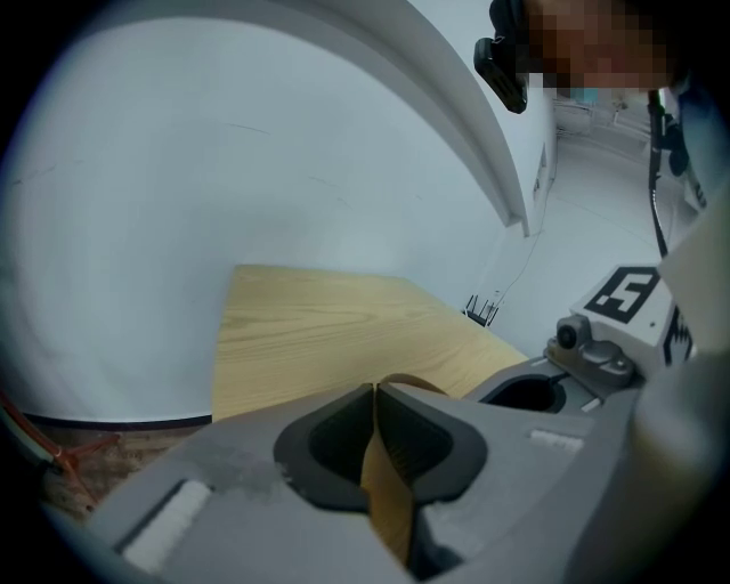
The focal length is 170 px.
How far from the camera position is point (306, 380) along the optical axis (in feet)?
0.54

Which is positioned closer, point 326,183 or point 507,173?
point 326,183

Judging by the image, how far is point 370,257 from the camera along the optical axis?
22.51 inches

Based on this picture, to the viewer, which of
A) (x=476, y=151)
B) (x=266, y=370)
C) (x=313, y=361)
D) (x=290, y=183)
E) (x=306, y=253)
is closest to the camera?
(x=266, y=370)

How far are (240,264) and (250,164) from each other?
22.3 centimetres

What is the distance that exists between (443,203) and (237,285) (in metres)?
0.76

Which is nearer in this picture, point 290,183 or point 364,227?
point 290,183

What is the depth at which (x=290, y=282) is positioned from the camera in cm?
35.4

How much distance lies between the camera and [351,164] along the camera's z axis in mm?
387

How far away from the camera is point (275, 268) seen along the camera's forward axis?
390 mm

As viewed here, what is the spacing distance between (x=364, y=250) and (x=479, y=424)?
1.760 feet

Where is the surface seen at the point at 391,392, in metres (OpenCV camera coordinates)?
(0.014, 0.058, 0.093)

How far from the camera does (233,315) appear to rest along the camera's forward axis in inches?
8.19

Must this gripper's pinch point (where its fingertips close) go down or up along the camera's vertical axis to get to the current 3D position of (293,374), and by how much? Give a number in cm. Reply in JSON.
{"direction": "down", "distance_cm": 3.2}

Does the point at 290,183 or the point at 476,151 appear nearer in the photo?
the point at 290,183

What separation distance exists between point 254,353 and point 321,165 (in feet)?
1.36

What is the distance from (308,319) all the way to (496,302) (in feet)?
6.37

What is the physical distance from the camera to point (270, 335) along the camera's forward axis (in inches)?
7.96

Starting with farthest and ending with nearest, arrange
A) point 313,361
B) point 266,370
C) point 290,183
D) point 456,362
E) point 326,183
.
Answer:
point 326,183
point 290,183
point 456,362
point 313,361
point 266,370

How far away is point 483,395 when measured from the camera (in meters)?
0.11

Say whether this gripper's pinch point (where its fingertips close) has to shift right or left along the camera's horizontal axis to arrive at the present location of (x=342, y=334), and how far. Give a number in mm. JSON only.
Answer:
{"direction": "left", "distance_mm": 45}

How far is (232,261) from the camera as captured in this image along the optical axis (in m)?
0.34

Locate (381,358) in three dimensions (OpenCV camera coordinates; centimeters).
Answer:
(2.0, 8.9, 22.9)

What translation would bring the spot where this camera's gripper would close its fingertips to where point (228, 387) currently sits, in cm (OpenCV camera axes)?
(-13.7, 3.3, 1.3)

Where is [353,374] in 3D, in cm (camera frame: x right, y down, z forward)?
(-1.7, 9.4, 19.0)

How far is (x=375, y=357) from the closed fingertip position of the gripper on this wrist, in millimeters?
123

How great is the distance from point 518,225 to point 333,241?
5.655 ft
